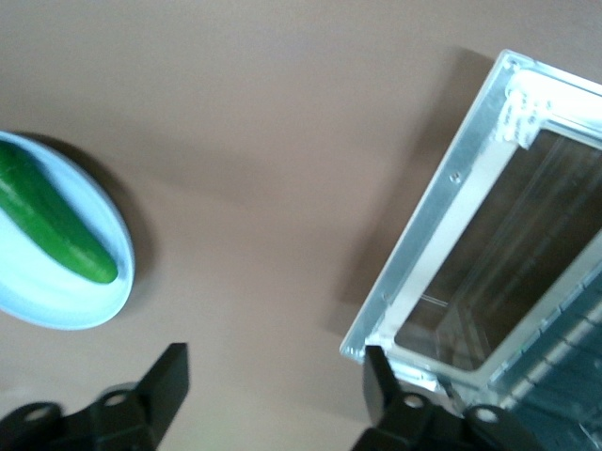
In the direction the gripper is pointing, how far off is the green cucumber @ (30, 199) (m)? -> 0.17 metres more.
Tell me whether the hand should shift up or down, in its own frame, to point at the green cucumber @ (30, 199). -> To aim directly at the green cucumber @ (30, 199), the end effector must shift, in its own frame, up.
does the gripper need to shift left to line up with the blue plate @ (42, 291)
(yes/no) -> Yes.
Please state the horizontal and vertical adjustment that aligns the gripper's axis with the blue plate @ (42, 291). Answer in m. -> The alignment correction needed for the blue plate @ (42, 291) in the gripper's own frame is 0.29 metres to the left and 0.06 metres down.
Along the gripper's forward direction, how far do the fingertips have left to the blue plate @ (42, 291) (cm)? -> 25 centimetres forward.
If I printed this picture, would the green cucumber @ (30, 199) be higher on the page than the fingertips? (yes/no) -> Yes.
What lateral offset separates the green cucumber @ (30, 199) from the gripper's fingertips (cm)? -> Roughly 24 centimetres to the left for the green cucumber @ (30, 199).
